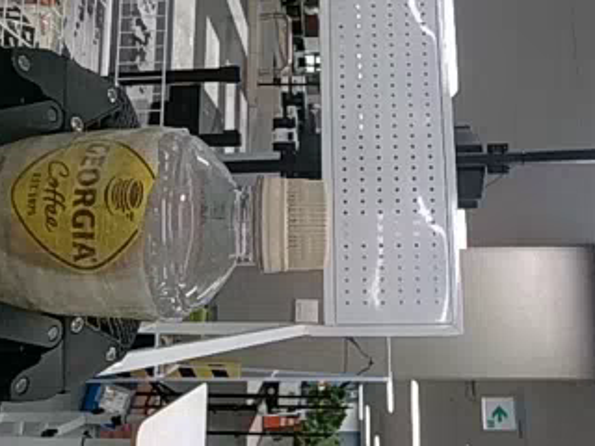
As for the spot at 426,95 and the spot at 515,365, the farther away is the spot at 515,365.
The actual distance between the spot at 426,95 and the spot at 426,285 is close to 278 mm.
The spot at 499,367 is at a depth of 2084 mm.
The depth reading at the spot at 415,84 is 600 mm.
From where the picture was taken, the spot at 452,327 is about 548 mm away.
